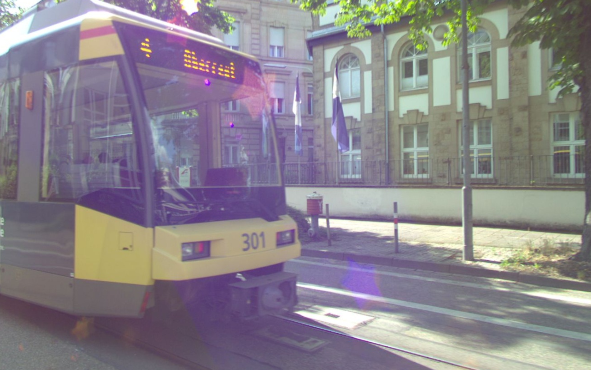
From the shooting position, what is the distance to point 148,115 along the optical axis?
709 cm

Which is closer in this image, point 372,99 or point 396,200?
point 396,200

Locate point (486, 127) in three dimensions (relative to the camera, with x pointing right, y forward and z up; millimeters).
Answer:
(7480, 18630, 2224)

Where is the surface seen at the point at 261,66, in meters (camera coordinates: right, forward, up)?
(-0.37, 4.82, 1.24)

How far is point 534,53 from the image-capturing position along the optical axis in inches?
665

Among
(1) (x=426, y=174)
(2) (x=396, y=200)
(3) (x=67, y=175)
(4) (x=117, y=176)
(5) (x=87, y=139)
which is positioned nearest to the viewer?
(4) (x=117, y=176)

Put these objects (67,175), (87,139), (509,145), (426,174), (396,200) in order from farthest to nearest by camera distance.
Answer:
(426,174) → (509,145) → (396,200) → (87,139) → (67,175)

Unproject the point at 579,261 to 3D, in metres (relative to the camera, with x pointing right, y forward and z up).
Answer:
(4.22, 7.28, -1.09)

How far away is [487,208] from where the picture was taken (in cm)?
1213

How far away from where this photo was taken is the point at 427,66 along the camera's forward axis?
22.2m

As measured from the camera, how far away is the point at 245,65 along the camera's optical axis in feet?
14.9

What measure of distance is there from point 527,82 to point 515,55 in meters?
1.05

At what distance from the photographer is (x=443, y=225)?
494 inches

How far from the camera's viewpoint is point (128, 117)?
737 centimetres

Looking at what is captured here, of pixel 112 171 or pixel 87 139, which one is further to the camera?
pixel 87 139

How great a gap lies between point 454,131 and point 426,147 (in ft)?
4.30

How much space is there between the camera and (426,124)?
63.9ft

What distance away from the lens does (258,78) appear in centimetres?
458

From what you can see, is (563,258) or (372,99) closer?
(563,258)

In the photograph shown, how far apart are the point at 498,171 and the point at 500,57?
4.14 m

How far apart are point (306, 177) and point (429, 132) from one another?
1571 centimetres

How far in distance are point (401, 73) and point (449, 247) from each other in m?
12.5

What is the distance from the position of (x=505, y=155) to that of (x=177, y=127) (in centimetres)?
1658
